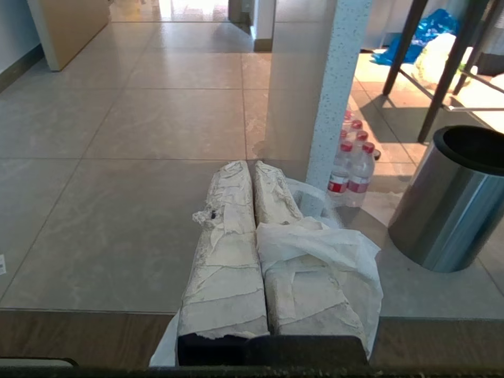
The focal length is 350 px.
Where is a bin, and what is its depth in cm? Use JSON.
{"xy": [464, 202], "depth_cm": 76.6}
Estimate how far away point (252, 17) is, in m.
2.366
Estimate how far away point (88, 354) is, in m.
0.739
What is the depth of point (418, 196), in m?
0.851
